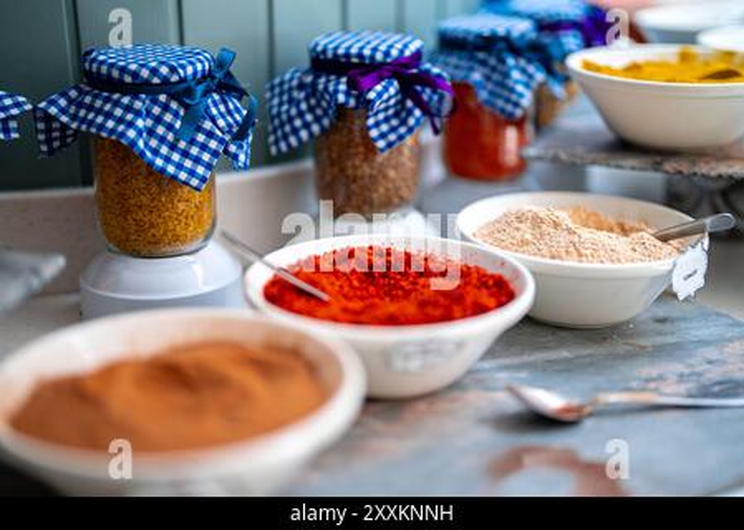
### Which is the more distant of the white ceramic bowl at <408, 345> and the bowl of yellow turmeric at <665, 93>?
The bowl of yellow turmeric

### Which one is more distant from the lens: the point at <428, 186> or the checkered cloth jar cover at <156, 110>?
The point at <428, 186>

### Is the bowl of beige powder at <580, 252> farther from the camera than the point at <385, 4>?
No

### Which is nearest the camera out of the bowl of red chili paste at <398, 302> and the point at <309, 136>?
The bowl of red chili paste at <398, 302>

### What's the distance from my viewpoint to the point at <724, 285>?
About 1084 mm

